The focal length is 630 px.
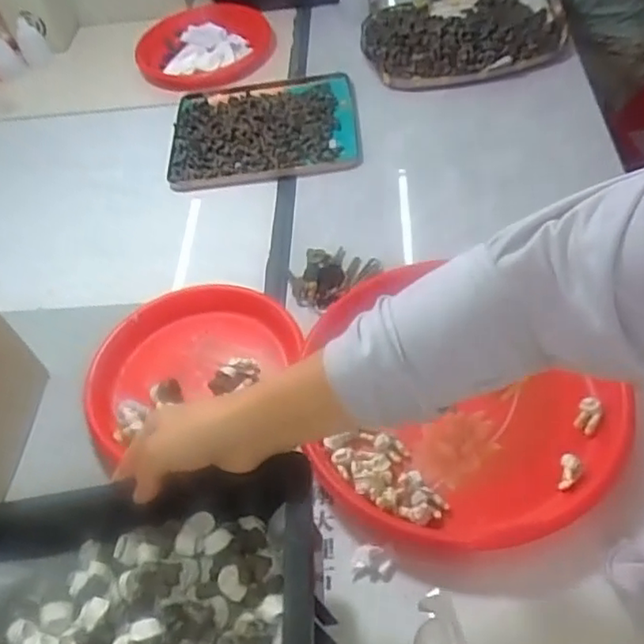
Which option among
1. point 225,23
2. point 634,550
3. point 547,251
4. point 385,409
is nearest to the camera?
point 547,251

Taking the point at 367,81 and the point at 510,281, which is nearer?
the point at 510,281

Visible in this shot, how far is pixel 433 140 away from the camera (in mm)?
873

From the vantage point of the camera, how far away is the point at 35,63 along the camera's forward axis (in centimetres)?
110.4

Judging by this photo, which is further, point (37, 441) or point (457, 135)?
point (457, 135)

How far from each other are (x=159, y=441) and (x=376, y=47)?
2.605 ft

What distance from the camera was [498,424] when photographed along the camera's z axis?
1.860ft

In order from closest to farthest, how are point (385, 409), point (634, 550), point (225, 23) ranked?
point (385, 409) < point (634, 550) < point (225, 23)

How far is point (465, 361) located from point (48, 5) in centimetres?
112.6

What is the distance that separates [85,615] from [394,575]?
233 mm

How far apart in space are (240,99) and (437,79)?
30.2 cm

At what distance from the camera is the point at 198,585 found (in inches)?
17.15

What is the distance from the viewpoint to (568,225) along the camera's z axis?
333 millimetres

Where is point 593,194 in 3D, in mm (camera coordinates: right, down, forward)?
(142, -67, 330)

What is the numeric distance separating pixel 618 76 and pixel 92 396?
3.781 feet

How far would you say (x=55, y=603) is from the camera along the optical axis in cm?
47.1

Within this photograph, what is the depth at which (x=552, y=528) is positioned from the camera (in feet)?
1.67

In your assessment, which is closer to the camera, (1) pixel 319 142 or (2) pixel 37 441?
(2) pixel 37 441

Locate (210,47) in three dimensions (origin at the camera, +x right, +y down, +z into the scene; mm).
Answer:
(-188, -462, 1060)

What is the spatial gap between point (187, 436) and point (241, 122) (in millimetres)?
639

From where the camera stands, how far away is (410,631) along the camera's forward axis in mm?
485

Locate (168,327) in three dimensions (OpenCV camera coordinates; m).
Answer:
(-0.163, 0.005, 0.671)

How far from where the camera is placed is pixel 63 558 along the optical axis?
496 mm
